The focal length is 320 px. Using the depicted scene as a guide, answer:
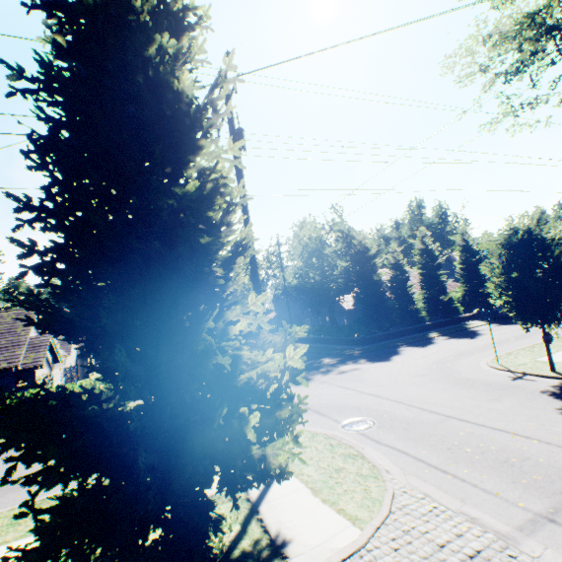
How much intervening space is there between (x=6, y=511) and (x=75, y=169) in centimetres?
920

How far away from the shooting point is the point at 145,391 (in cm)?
423

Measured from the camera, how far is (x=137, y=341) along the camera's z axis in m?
5.08

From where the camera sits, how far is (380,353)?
76.0 ft

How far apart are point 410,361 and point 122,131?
18.5 metres

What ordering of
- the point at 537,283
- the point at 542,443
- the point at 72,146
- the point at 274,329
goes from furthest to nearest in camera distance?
the point at 274,329 > the point at 537,283 > the point at 542,443 > the point at 72,146

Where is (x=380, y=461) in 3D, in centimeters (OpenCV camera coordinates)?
(247, 452, 782)

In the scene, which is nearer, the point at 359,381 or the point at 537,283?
the point at 537,283

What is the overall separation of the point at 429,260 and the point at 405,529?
106 feet

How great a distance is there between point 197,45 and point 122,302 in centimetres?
517

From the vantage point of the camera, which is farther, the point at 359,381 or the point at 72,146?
the point at 359,381

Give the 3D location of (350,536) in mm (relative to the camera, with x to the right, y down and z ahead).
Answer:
(1191, 4383, 5362)

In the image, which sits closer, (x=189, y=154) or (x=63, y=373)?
(x=189, y=154)

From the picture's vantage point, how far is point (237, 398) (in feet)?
17.0

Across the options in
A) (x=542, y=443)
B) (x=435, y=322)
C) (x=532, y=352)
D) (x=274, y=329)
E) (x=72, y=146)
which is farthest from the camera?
(x=274, y=329)

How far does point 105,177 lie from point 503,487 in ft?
30.8

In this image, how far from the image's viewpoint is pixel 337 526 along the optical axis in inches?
223

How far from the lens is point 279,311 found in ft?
234

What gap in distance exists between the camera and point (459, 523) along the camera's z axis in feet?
17.5

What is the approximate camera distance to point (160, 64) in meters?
5.11

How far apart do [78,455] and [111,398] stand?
86 centimetres

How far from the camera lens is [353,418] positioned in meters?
11.0

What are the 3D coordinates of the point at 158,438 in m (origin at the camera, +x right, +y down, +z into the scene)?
(-2.12, 2.72, 5.43)
